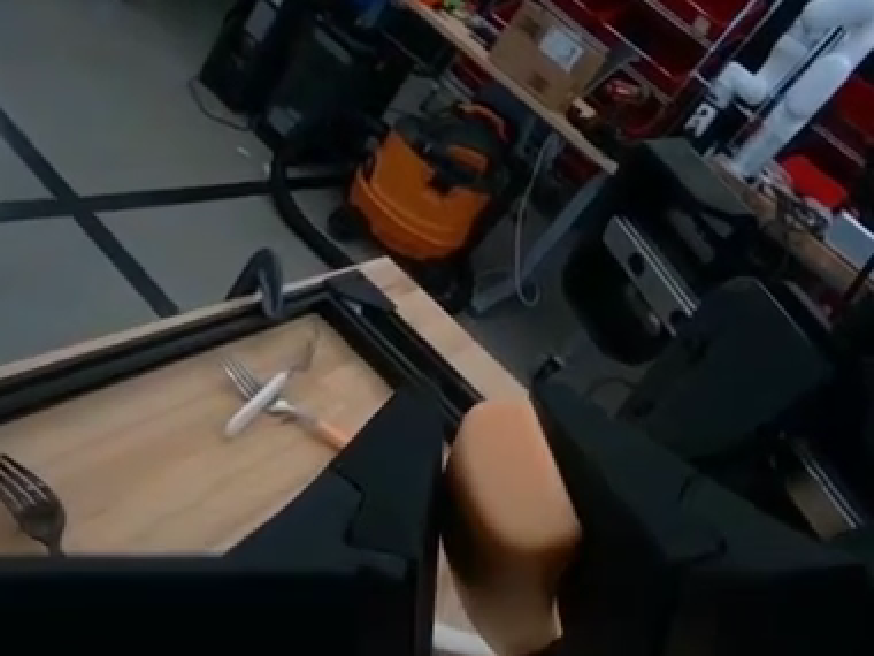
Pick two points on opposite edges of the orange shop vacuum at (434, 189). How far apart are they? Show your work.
True size ≈ 53.9 cm
Edges: (371, 153), (493, 223)
Apparent size = √((493 - 371)² + (223 - 153)²) = 141 px
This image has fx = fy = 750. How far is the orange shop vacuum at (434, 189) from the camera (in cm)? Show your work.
Depth = focal length × true size / apparent size = 750 × 53.9 / 141 = 286.7 cm
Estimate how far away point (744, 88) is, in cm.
231.0
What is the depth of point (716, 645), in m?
0.052
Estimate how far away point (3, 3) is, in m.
2.673
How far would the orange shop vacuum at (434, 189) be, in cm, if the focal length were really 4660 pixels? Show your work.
Depth = focal length × true size / apparent size = 4660 × 53.9 / 141 = 1781.4 cm
